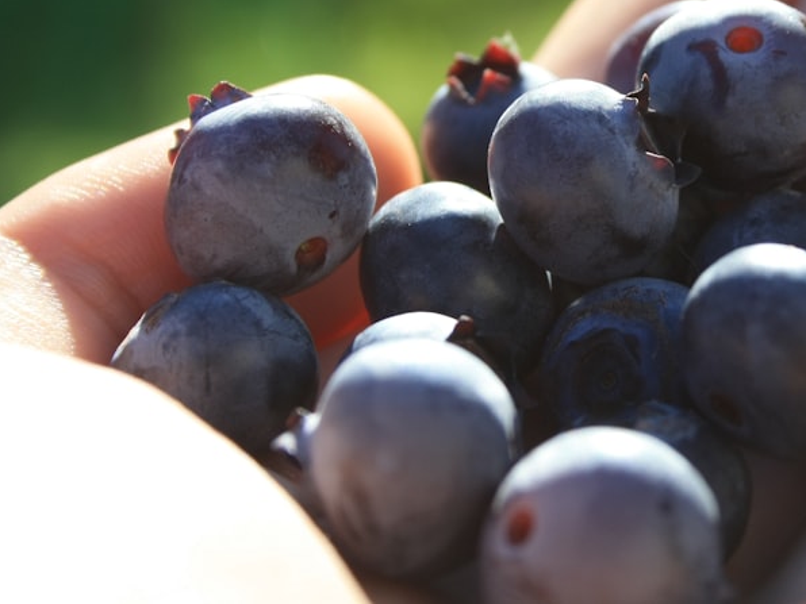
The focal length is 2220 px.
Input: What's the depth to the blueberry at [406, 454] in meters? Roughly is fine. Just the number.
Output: 0.14
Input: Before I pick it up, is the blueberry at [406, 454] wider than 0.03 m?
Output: No
